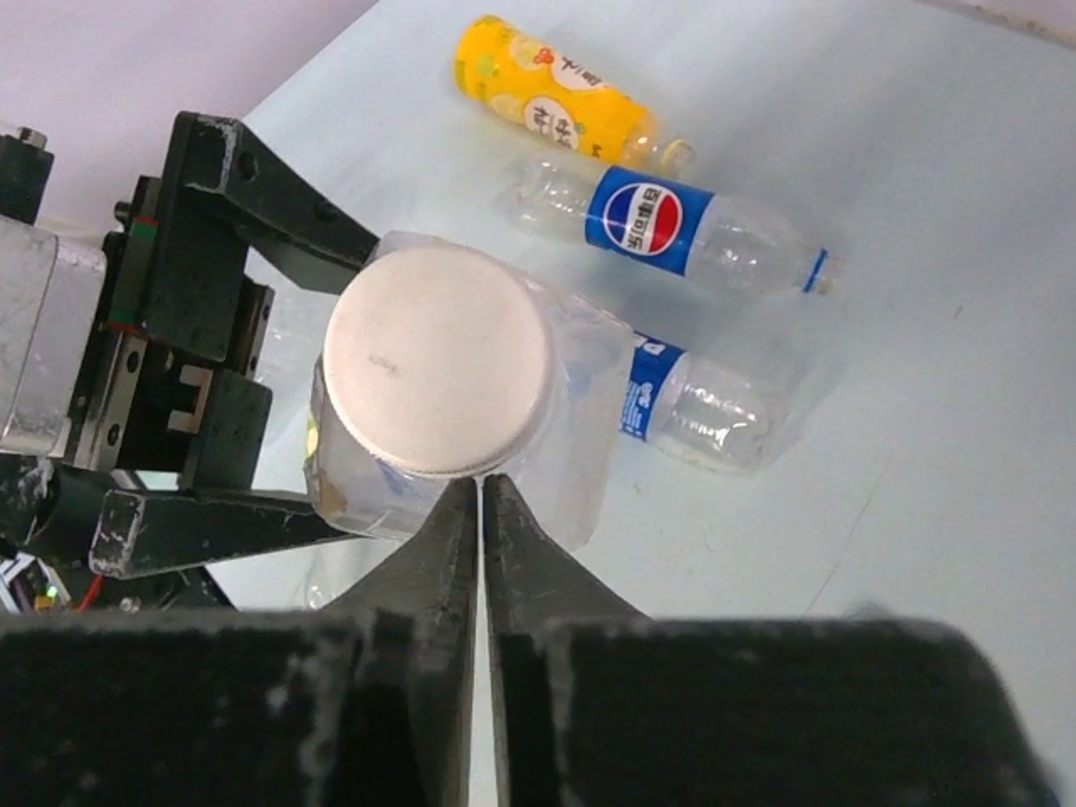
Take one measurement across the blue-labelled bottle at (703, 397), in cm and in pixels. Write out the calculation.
True span ≈ 6.0 cm
Edges: (680, 457), (717, 363)
Span in the image = √((717 - 680)² + (457 - 363)²) = 101 px
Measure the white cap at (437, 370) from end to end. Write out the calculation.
True span ≈ 3.9 cm
Edges: (437, 246), (437, 476)
Span in the image = 476 - 246 = 230 px
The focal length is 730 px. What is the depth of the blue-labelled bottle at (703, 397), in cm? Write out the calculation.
Distance = focal length × true span / span in the image = 730 × 6.0 / 101 = 43.4 cm
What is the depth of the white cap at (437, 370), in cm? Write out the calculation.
Distance = focal length × true span / span in the image = 730 × 3.9 / 230 = 12.4 cm
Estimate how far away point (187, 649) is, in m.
0.035
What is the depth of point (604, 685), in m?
0.033
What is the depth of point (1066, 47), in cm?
52.7
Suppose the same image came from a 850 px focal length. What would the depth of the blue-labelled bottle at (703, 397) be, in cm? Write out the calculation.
Distance = focal length × true span / span in the image = 850 × 6.0 / 101 = 50.5 cm
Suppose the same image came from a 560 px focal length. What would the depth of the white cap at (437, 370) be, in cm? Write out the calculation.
Distance = focal length × true span / span in the image = 560 × 3.9 / 230 = 9.5 cm
